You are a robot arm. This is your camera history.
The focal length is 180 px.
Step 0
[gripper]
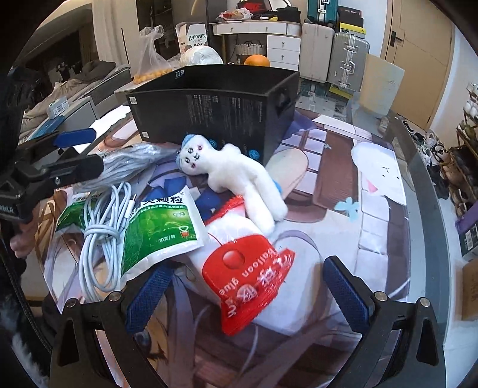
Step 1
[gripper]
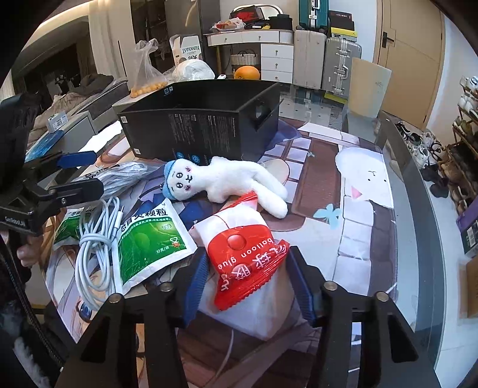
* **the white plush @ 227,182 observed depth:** 14.5 centimetres.
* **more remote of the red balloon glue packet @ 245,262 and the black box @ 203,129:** The black box.
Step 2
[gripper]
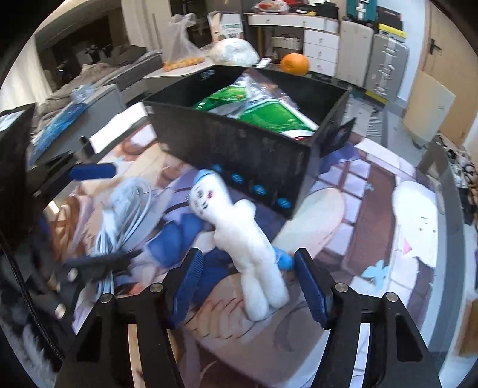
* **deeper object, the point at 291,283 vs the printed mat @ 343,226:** The printed mat @ 343,226.
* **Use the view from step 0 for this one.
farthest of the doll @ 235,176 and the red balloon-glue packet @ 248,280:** The doll.
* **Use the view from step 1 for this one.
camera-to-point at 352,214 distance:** 15.0 centimetres.
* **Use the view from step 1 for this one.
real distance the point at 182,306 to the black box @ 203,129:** 13.4 centimetres.
